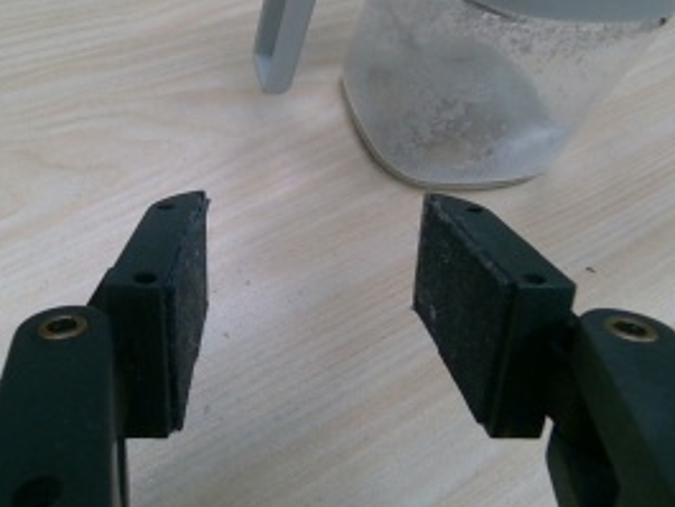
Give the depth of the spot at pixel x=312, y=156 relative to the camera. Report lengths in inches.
In this image, the depth of the spot at pixel x=312, y=156 is roughly 7.5 in.
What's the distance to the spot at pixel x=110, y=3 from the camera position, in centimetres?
Looking through the camera, the spot at pixel x=110, y=3 is about 21.3 cm away.
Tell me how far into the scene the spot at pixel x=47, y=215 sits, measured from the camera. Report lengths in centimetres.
The spot at pixel x=47, y=215 sits 15.4 cm from the camera.
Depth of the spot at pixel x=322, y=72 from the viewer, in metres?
Seen from the camera, the spot at pixel x=322, y=72 lies at a depth of 0.216 m.
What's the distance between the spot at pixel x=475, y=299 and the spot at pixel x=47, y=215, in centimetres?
The estimated distance from the spot at pixel x=47, y=215 to the spot at pixel x=475, y=299 is 12.6 cm.
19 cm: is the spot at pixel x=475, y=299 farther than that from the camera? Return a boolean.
False
